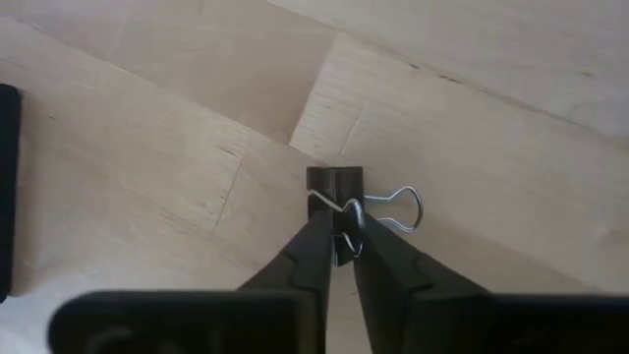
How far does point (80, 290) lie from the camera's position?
150 millimetres

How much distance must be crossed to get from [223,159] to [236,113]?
0.064ft

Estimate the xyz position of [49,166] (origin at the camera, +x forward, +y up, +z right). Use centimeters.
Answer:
(14.8, 0.5, -12.3)

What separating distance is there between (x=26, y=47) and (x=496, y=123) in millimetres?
203

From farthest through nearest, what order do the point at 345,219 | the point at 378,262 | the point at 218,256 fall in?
the point at 218,256, the point at 345,219, the point at 378,262

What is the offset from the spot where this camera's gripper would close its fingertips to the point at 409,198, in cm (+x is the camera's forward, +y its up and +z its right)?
(1.0, 1.1, 2.5)

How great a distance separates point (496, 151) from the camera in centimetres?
11.3

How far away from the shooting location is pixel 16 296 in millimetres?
157

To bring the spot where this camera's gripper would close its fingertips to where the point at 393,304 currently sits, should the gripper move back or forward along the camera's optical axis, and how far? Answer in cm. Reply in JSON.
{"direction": "back", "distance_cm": 3.9}

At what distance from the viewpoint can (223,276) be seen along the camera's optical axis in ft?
0.444

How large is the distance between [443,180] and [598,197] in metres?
0.050

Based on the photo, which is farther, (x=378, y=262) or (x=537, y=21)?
(x=537, y=21)

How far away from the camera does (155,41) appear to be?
0.134 m

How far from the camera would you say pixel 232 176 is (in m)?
0.132

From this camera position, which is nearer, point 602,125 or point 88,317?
point 88,317

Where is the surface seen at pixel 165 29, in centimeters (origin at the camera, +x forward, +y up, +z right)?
(13.3, 6.2, -6.2)

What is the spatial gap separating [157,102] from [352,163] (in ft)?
0.282

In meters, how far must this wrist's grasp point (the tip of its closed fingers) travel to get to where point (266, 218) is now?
0.036

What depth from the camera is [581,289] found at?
110 millimetres

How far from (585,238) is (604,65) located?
0.190ft

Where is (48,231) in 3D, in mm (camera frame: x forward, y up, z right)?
(151, -26, -125)

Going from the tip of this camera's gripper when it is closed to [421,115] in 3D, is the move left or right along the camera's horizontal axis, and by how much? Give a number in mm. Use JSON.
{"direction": "right", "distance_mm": 28}

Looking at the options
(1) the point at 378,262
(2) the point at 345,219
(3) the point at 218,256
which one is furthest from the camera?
(3) the point at 218,256

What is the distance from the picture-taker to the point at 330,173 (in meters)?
0.106

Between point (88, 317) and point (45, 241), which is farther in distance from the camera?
point (45, 241)

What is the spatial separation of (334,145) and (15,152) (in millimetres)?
151

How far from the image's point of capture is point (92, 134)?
14.3cm
